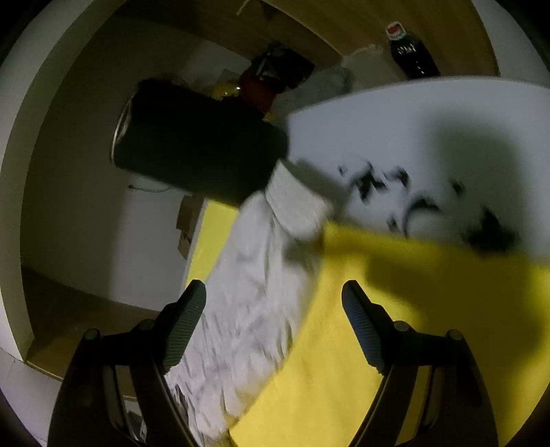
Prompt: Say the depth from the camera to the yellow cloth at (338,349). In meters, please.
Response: 0.141m from the camera.

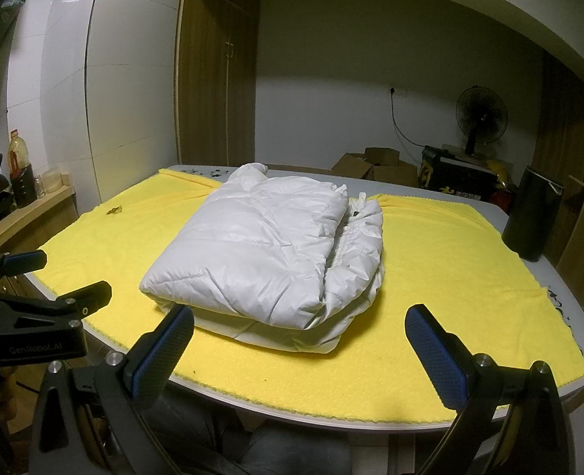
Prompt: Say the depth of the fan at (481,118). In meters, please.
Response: 1.232m from the camera.

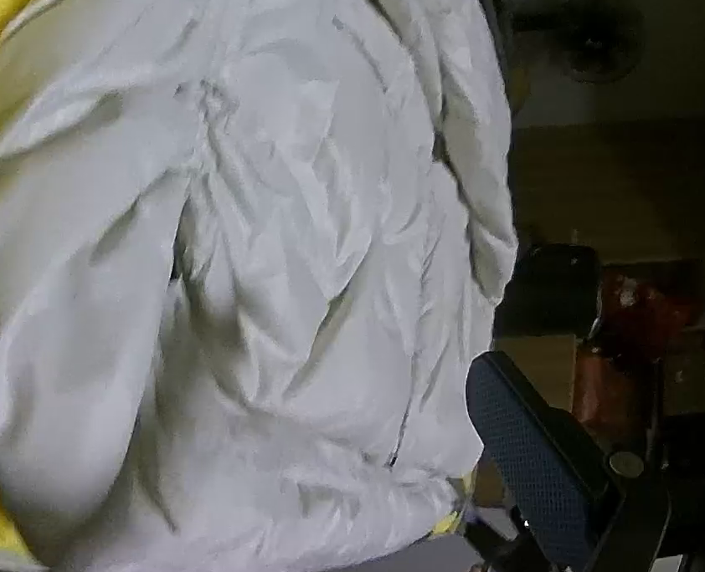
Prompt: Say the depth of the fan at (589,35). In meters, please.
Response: 1.693m from the camera.

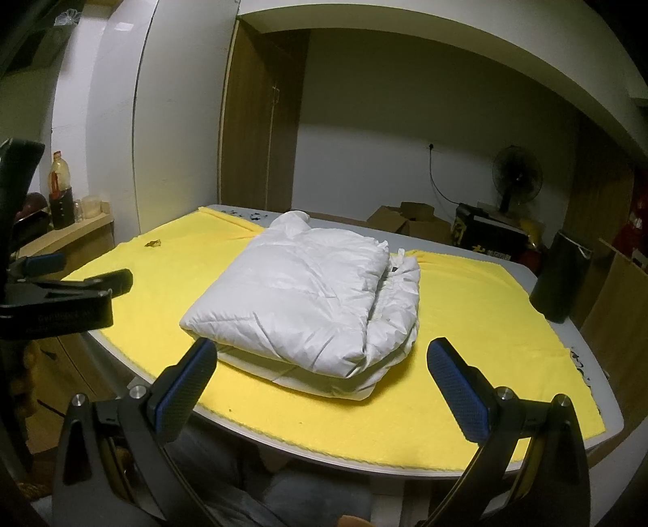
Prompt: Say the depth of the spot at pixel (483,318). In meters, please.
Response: 0.457m from the camera.

